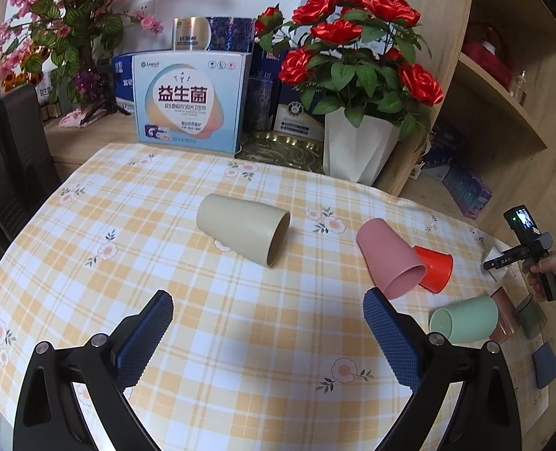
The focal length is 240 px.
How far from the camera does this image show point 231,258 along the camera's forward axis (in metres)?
0.294

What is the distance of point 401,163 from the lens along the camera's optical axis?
0.419 metres

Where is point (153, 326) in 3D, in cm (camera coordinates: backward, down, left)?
(-8.4, 4.3, 5.2)

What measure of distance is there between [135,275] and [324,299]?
23.4cm

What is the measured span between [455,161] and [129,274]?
3.092 ft

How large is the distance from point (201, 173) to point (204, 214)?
0.164m

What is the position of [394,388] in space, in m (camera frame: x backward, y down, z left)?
(-0.201, 0.189, -0.138)

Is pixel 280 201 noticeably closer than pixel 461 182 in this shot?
Yes

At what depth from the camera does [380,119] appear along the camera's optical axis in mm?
348

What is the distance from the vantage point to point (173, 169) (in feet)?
1.328

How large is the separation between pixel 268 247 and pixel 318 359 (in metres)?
0.134

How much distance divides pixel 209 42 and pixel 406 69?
457 millimetres

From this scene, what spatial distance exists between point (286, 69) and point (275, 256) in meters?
0.295

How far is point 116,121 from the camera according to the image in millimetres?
598

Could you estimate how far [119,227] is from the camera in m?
0.286

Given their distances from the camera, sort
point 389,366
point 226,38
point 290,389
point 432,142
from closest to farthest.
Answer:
1. point 290,389
2. point 389,366
3. point 226,38
4. point 432,142

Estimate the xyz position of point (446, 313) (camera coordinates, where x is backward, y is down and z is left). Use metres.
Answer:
(-0.234, 0.115, -0.222)

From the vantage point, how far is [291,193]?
0.416 m

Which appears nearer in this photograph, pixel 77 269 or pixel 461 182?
pixel 77 269

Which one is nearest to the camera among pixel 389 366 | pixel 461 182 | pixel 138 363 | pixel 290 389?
pixel 138 363

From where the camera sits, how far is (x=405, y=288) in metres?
0.294

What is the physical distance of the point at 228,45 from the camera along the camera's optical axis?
0.437 m

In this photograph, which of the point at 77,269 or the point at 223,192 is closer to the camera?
the point at 77,269
